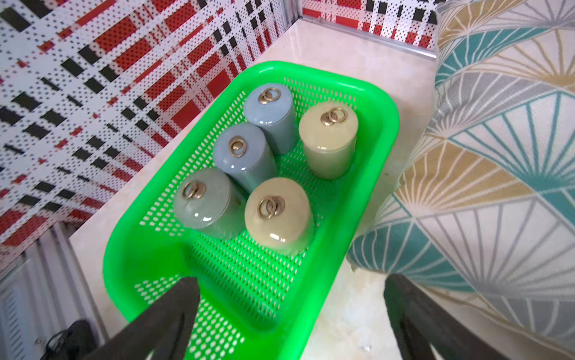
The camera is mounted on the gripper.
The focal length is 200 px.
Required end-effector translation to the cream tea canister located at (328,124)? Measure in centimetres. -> It's 5.1 centimetres right, 2.8 centimetres up and 20.1 centimetres forward.
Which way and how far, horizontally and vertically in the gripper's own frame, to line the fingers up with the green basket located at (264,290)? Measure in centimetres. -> The sideways and vertical offset from the gripper's axis to the green basket located at (264,290) is 3.5 centimetres left and 17.3 centimetres down.
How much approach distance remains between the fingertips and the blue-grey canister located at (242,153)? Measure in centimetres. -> Estimated 19.6 centimetres.
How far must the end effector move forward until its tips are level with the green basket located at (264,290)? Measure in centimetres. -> About 12.5 centimetres.
